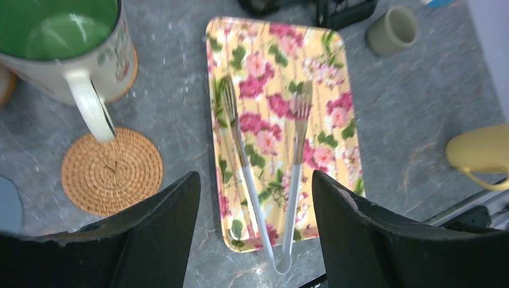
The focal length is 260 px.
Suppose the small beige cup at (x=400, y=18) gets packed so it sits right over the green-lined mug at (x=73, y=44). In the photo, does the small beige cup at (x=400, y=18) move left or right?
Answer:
Left.
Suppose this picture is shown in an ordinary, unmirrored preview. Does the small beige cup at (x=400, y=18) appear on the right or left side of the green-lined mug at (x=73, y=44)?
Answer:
Right.
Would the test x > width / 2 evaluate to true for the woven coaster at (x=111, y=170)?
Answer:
No.
